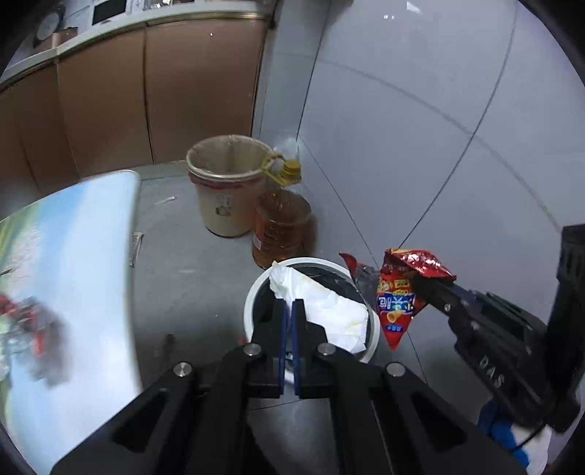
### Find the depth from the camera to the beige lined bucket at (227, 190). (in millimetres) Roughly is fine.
589

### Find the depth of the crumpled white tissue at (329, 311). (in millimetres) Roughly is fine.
134

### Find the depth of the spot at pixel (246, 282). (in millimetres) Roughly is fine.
685

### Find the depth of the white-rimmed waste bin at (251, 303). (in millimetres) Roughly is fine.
365

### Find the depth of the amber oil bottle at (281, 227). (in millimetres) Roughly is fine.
575

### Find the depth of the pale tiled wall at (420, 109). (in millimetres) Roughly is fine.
255

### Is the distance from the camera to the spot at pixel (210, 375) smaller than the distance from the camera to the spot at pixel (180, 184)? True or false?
True.

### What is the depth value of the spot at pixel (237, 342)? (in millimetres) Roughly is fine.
562

